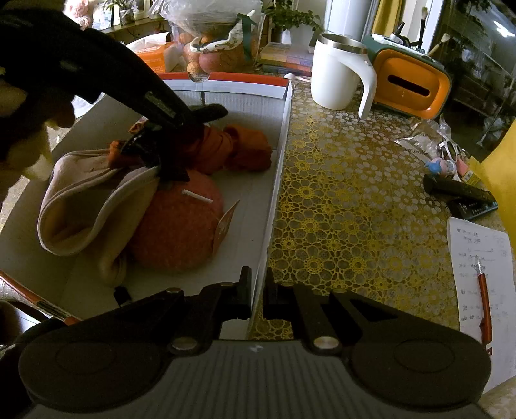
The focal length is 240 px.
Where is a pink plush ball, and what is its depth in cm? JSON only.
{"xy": [174, 234], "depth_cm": 18.7}
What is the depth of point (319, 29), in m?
1.265
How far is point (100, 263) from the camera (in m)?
0.167
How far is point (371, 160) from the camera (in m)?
0.321
